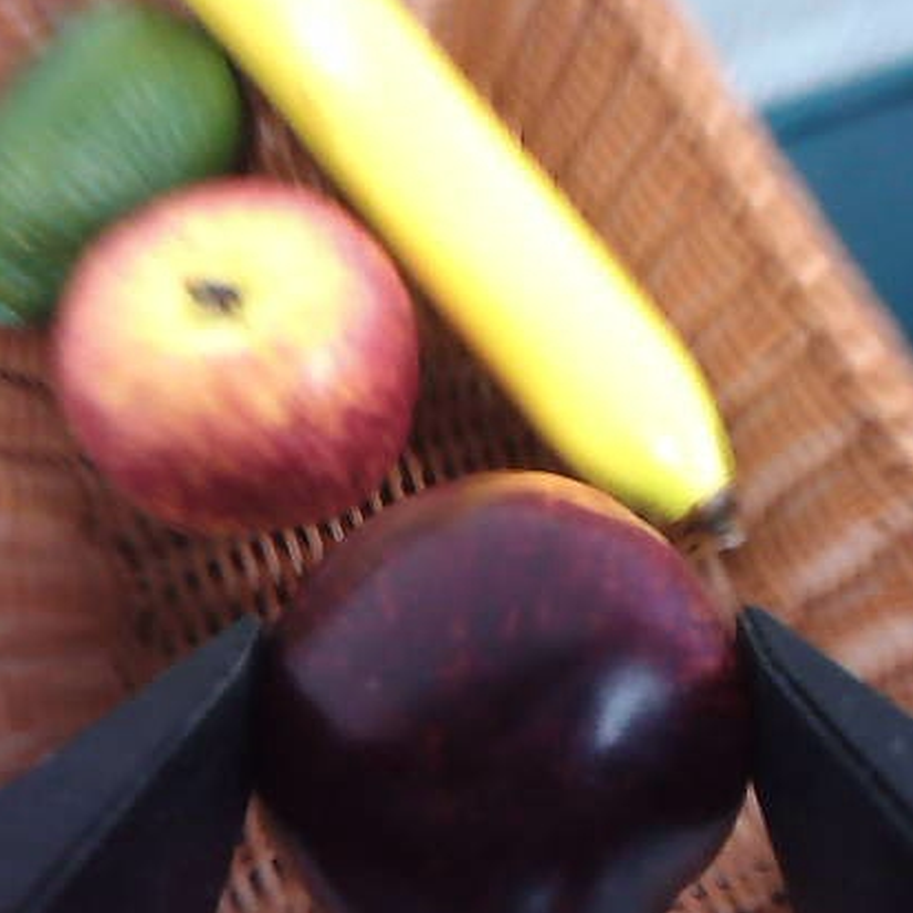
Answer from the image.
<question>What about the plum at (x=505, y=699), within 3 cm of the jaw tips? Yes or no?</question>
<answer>Yes.</answer>
